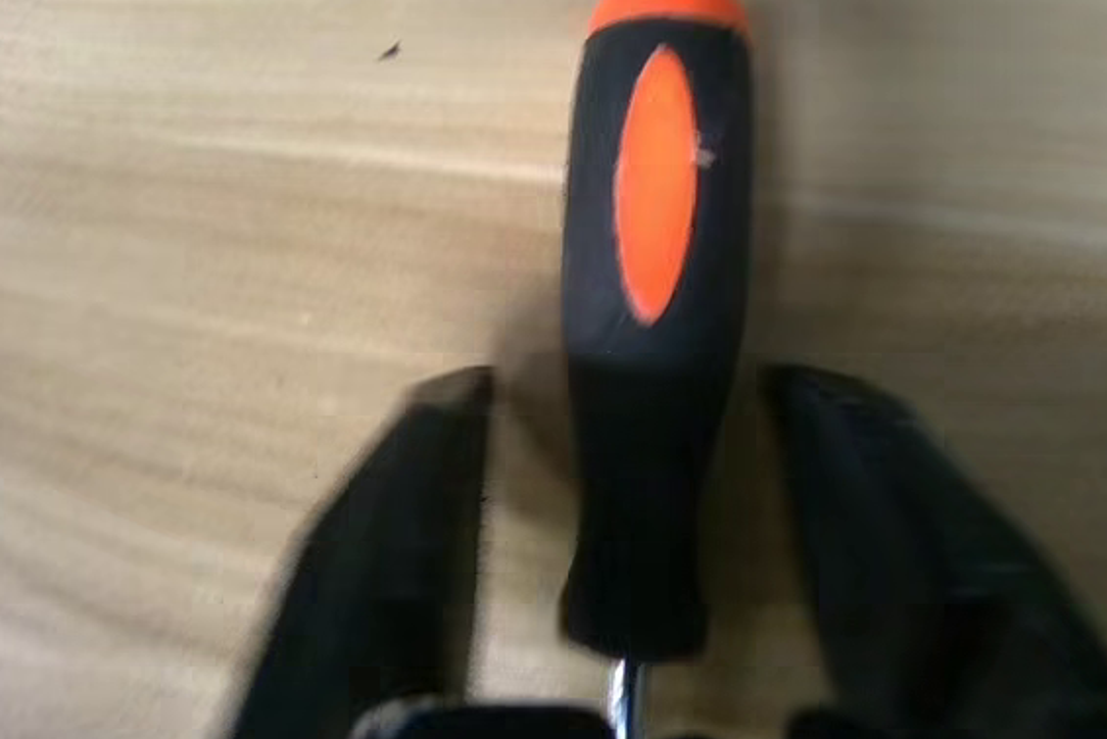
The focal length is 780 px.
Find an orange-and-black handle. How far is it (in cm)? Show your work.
Location: (655, 302)
Opposite edges: (562, 310), (740, 317)
Size in pixels = √((740 - 562)² + (317 - 310)²) = 178 px
Actual size ≈ 2.3 cm
Depth = focal length × actual size / size in pixels = 780 × 2.3 / 178 = 10.1 cm
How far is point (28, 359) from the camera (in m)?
0.13
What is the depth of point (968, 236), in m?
0.11
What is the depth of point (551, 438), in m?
0.11
